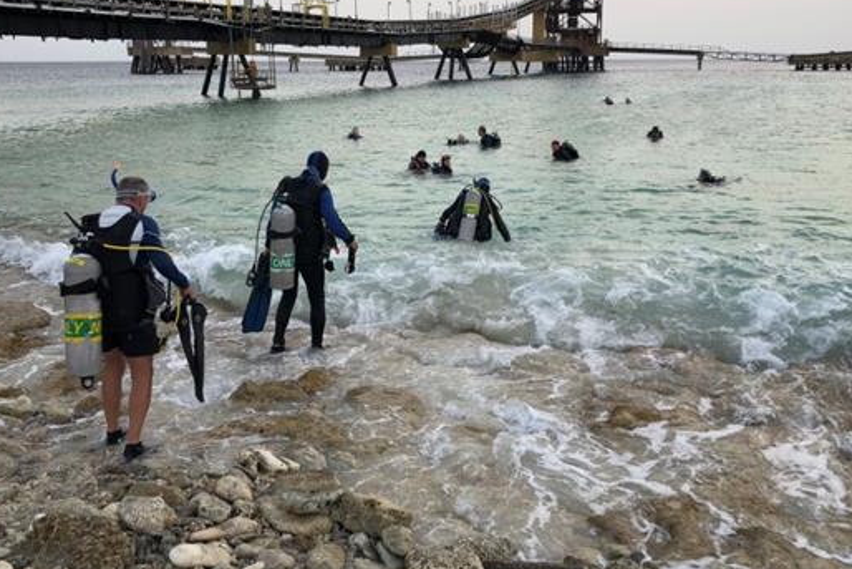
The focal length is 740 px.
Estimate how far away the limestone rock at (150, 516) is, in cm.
471.5
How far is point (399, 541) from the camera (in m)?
4.648
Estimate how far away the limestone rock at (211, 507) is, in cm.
491.2
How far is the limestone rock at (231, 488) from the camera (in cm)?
515.6
